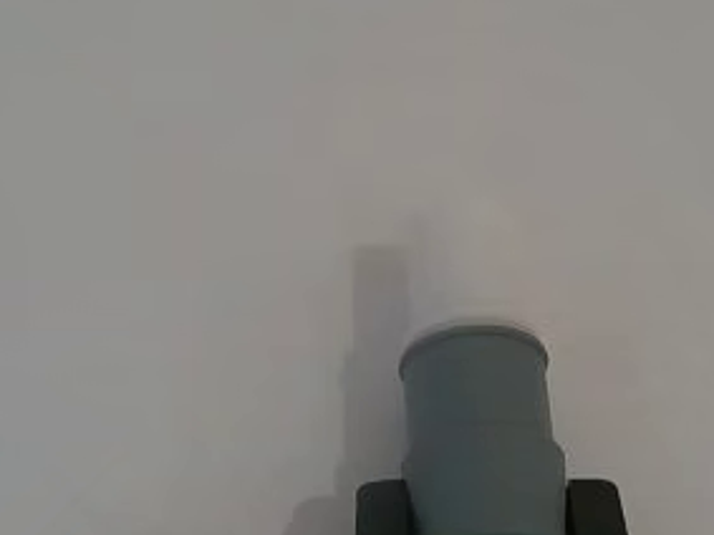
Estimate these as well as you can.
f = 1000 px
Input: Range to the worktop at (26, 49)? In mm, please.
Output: 241
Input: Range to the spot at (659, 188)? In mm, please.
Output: 216
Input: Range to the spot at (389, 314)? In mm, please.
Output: 205
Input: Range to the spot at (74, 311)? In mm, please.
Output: 206
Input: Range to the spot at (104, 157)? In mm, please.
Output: 224
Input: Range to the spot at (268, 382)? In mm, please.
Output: 198
